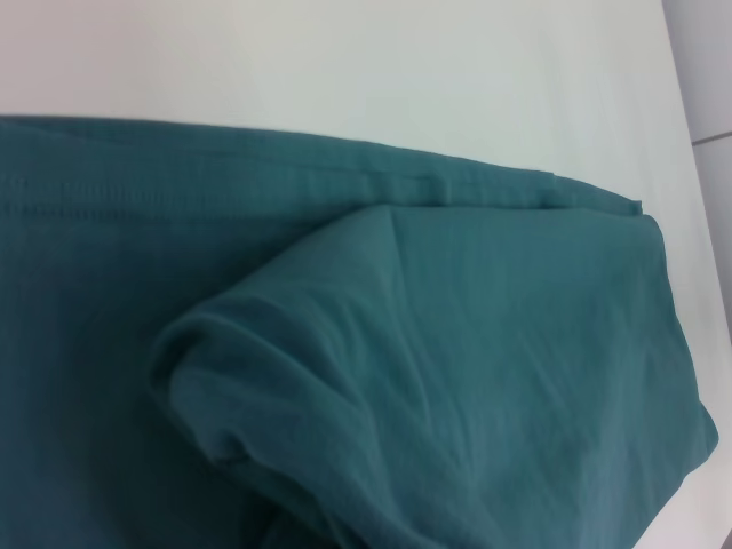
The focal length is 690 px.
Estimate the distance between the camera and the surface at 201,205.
0.210 m

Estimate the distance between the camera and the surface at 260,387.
0.174 m

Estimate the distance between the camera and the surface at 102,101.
0.192 m

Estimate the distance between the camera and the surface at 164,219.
0.199 m

